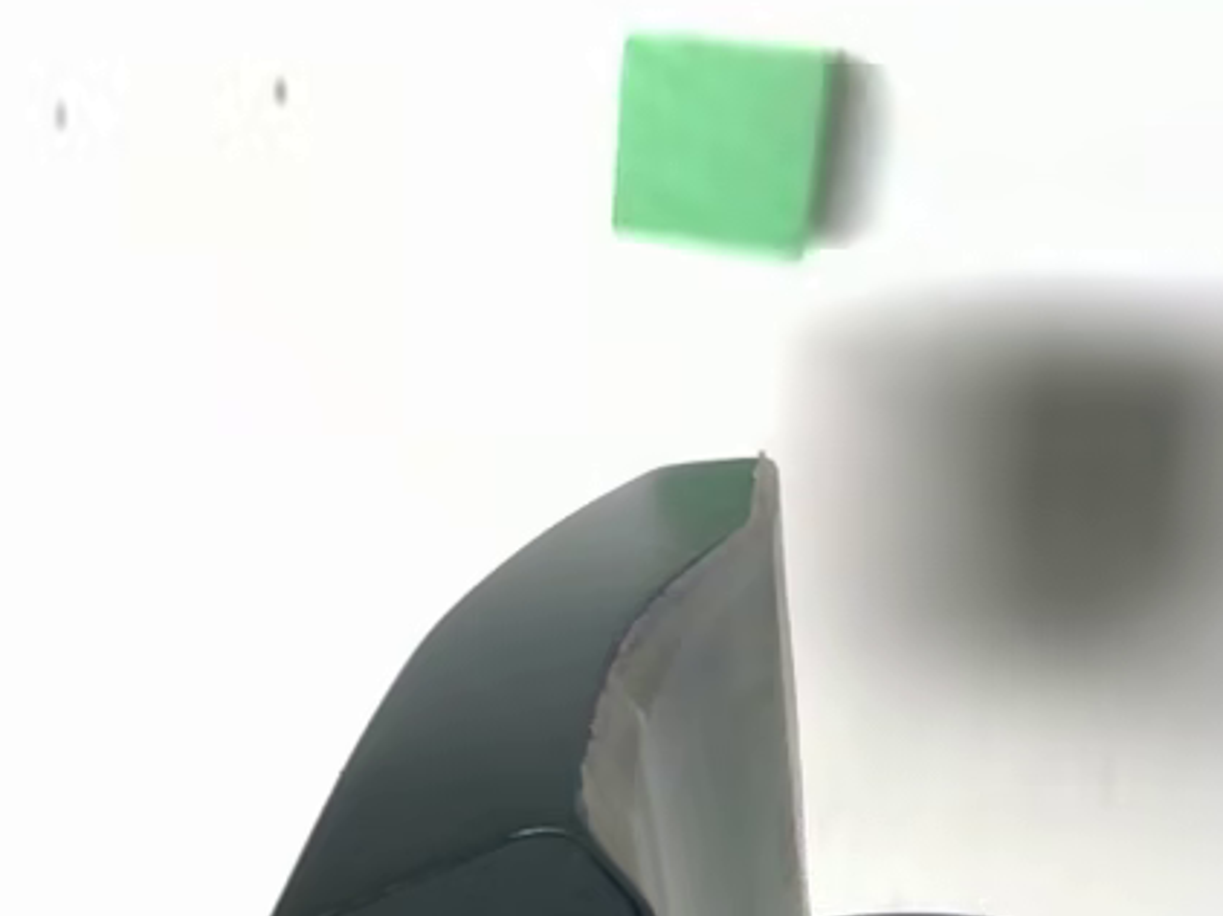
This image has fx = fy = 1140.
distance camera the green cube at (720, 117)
0.220 metres
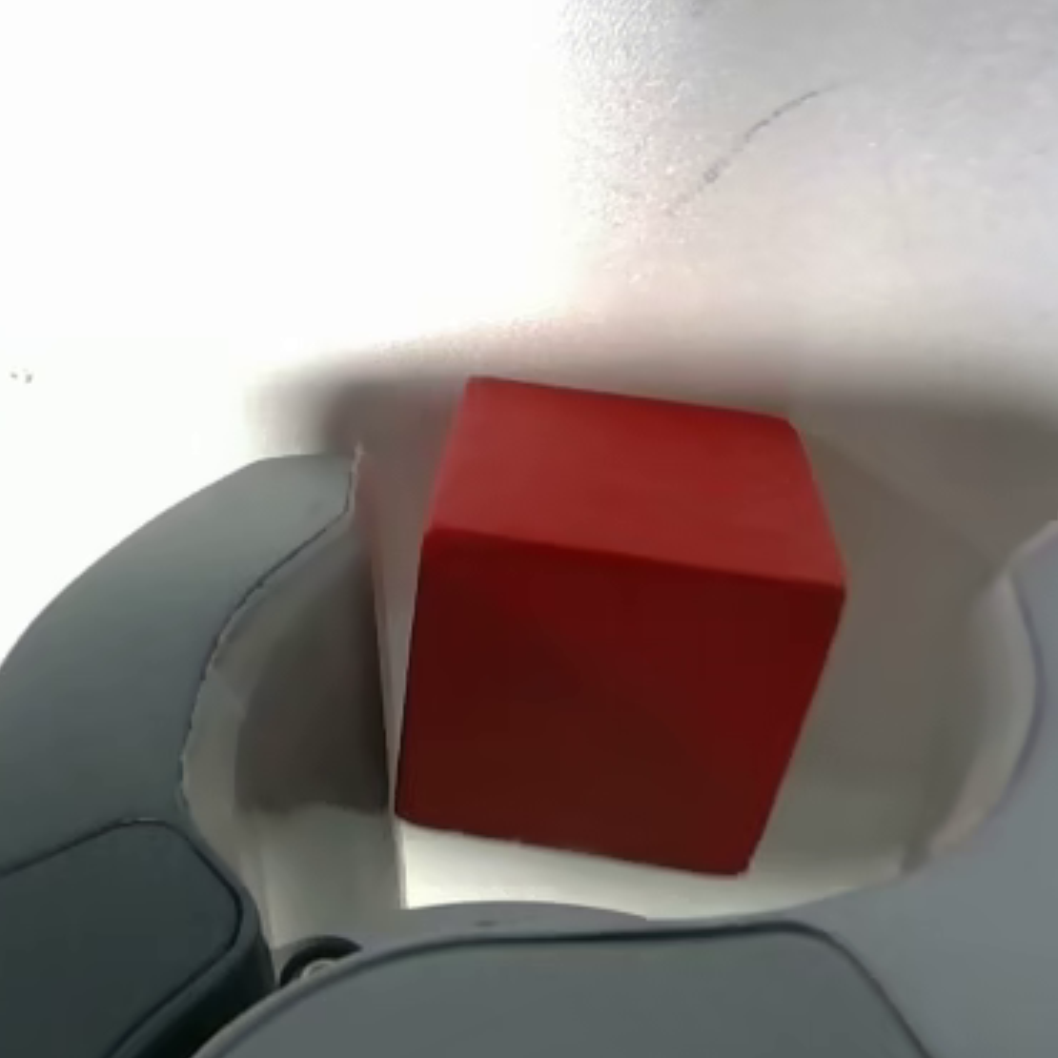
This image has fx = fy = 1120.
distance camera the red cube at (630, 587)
0.105 metres
